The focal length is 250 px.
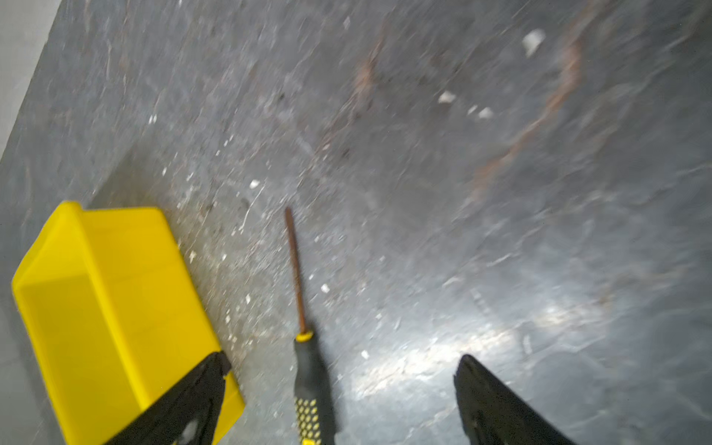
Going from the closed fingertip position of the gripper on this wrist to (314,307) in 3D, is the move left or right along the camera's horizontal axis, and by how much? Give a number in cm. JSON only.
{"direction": "left", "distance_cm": 2.3}

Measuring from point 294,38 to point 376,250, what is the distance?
16.3 centimetres

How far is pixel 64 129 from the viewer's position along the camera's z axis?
0.341 metres

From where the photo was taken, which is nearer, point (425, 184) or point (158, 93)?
point (425, 184)

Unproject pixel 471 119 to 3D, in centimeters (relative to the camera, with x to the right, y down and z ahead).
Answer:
(7.7, -5.8, 15.1)

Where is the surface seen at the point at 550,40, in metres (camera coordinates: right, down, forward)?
(0.110, -0.090, 0.133)

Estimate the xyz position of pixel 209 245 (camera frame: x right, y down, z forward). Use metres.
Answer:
(-0.134, 0.023, 0.250)

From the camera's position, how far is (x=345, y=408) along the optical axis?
208 millimetres

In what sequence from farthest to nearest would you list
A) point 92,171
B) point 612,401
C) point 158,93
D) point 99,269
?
point 92,171 → point 158,93 → point 99,269 → point 612,401

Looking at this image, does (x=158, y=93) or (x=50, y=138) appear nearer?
(x=158, y=93)

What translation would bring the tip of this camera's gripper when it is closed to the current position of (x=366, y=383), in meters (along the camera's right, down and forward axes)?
(0.020, 0.070, 0.104)

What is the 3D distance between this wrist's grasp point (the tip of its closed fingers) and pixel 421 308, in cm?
9.8

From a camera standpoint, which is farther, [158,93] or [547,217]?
[158,93]

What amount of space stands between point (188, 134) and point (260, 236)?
123 mm

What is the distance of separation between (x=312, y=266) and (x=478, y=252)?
12.1 cm

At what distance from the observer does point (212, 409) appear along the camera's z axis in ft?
0.277

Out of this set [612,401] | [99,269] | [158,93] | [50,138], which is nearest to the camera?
[612,401]

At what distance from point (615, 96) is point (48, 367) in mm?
510

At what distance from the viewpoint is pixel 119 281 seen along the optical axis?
209 mm

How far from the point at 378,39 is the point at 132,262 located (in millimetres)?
265

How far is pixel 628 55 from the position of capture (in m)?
0.122

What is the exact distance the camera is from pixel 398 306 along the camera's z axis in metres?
0.181

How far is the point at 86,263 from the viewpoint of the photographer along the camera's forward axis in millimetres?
202

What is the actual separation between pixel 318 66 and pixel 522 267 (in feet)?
0.612

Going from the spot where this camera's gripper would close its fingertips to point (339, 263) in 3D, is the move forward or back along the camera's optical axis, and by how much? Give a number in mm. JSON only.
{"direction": "forward", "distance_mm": 101}

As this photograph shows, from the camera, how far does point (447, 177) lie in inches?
6.27

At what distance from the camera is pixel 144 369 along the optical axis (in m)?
0.198
